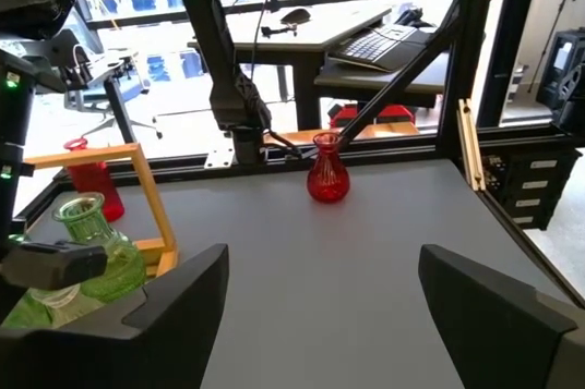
To check whether a tray fits between them, you run a ruler from the red vase at (329, 178) toward the green vase at (80, 214). Which way in the picture does it point, right or left? Answer: Left
From the camera's view, to catch the red vase at (329, 178) before it topples sideways into the green vase at (80, 214), put the support on its right or left side? Answer: Left
